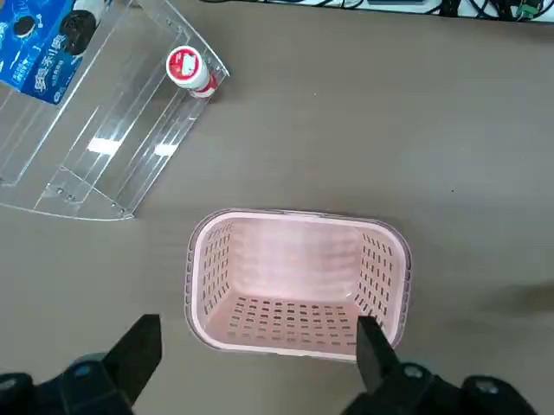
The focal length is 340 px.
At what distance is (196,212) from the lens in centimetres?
61.9

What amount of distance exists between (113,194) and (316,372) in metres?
0.51

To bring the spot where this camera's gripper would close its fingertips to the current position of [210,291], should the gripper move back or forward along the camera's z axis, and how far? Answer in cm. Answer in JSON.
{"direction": "forward", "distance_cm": 36.3}

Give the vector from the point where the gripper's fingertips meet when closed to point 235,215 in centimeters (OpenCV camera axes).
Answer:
(-4.8, -4.6, 28.9)

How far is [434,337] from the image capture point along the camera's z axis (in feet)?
2.08

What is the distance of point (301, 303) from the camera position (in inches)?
24.07

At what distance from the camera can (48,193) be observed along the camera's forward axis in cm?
61.2

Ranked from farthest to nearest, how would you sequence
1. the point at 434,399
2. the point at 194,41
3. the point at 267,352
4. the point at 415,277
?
the point at 415,277 > the point at 194,41 > the point at 267,352 > the point at 434,399

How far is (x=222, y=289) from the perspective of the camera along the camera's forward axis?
22.58 inches

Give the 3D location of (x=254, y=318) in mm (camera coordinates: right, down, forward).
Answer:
(-38, 173, 546)

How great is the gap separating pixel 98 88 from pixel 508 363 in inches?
36.08

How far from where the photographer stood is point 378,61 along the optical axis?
0.58 meters

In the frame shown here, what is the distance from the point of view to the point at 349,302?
609 mm

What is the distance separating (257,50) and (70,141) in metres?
0.37

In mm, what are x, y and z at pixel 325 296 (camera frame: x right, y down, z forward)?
(86, 156, 624)

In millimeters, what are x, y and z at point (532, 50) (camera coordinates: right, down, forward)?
(440, -280, 577)

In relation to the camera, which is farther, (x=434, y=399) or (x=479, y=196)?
(x=479, y=196)

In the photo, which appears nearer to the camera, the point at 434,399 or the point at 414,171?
the point at 434,399

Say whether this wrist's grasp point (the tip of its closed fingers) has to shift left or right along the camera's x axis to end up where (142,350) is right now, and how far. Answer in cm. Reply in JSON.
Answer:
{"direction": "left", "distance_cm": 4.1}

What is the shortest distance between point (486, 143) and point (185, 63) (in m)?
0.53

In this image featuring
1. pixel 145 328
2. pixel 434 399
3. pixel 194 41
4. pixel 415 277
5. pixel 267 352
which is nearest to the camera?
pixel 434 399

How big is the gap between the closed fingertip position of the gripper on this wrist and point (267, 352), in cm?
34.5

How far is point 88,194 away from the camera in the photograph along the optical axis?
2.014 ft

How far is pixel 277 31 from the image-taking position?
58.3 cm

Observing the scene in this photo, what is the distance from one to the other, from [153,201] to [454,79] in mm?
580

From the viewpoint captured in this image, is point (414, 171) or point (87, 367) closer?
point (87, 367)

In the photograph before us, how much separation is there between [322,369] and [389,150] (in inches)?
17.04
